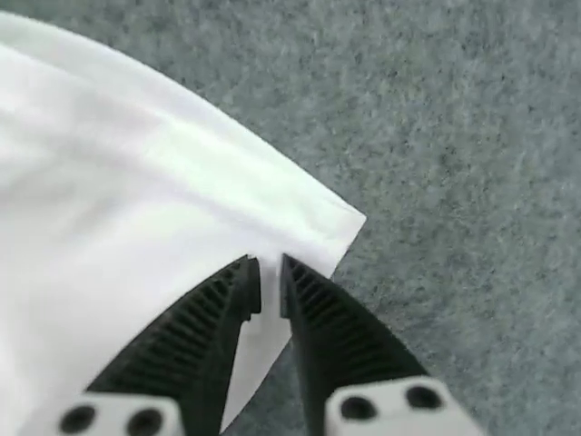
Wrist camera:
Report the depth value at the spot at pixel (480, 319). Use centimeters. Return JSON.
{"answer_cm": 16}

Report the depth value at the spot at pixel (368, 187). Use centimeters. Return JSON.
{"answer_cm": 13}

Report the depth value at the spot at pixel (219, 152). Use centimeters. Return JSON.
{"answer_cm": 12}

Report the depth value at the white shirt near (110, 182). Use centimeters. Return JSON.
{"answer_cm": 11}

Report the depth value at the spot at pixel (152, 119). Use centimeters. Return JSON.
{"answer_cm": 11}

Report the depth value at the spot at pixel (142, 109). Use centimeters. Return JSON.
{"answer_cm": 11}

